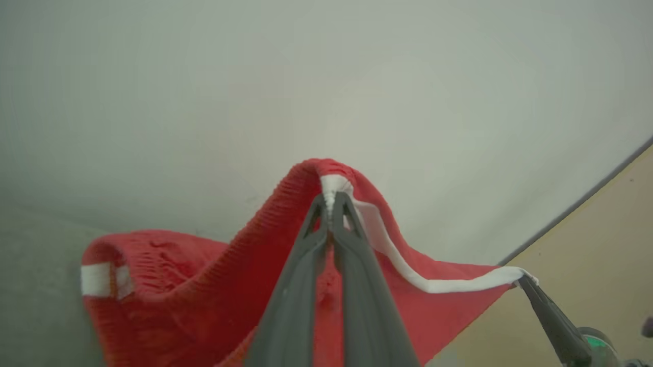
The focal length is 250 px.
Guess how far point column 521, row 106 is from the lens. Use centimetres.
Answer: Approximately 47.5 cm.
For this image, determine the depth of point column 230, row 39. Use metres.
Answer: Approximately 0.233 m.
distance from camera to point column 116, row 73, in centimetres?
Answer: Approximately 21.0 cm.
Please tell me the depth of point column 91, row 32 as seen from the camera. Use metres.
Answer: Approximately 0.188 m.
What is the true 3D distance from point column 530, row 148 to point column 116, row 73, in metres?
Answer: Approximately 0.770 m.
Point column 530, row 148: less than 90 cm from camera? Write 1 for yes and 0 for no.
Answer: 1
